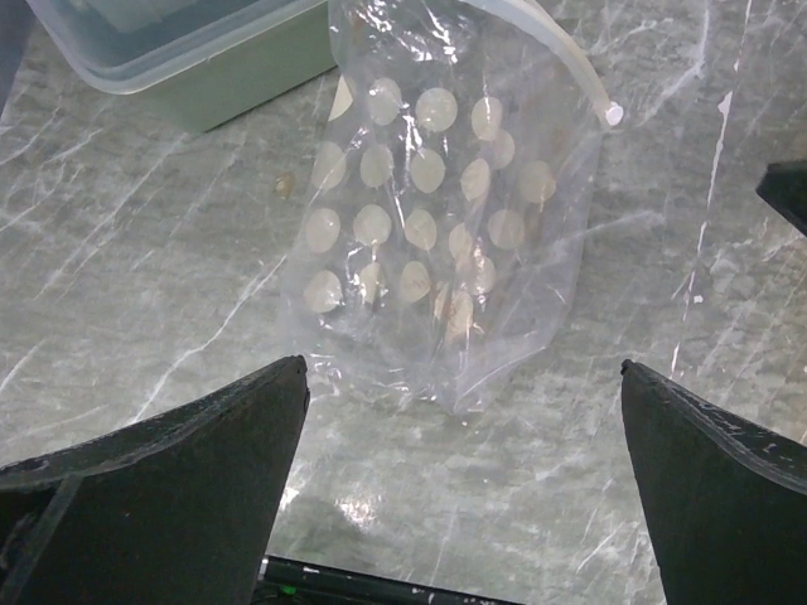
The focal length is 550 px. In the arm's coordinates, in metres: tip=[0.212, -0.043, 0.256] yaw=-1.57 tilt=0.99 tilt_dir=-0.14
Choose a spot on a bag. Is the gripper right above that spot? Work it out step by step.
Bag: pixel (431, 265)
Spot straight below the gripper: (407, 359)
Offset right in the picture ≈ 0.017 m
Offset up in the picture ≈ 0.068 m
Picture right, in the arm's axes = (cos(yaw), sin(yaw)) = (cos(-1.57), sin(-1.57)) = (0.001, -1.000)
Picture up, in the arm's axes = (-sin(yaw), cos(yaw)) = (1.000, 0.001)
Move = offset right × picture right + offset up × picture up = 0.017 × (0.001, -1.000) + 0.068 × (1.000, 0.001) = (0.068, -0.017) m
Target = tip + move = (0.212, -0.043) + (0.068, -0.017) = (0.280, -0.060) m
Length of the move = √(0.068² + (-0.017)²) = 0.070 m
Lined up (within 0.02 m)? 0.070 ≥ 0.02, so no
